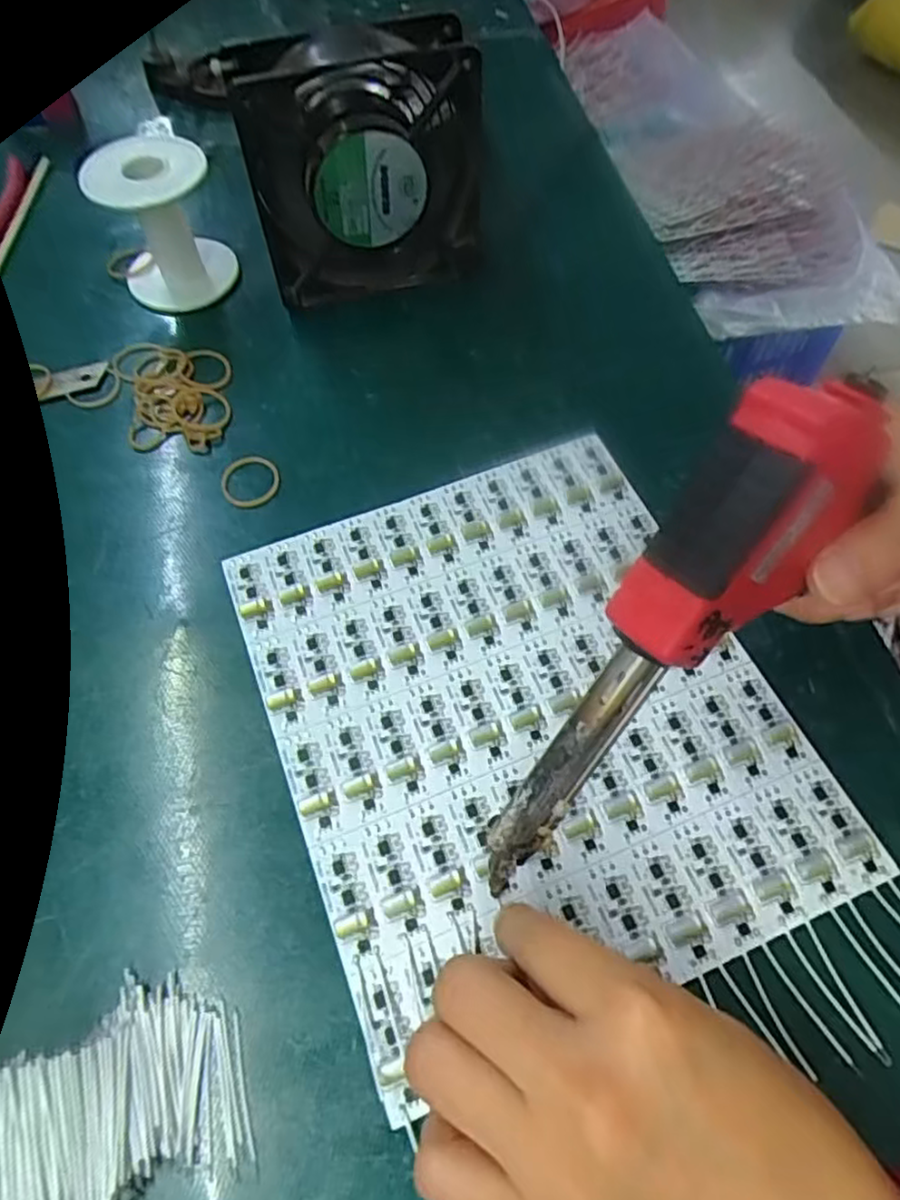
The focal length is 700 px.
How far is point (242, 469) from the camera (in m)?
0.352
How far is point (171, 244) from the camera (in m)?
0.371
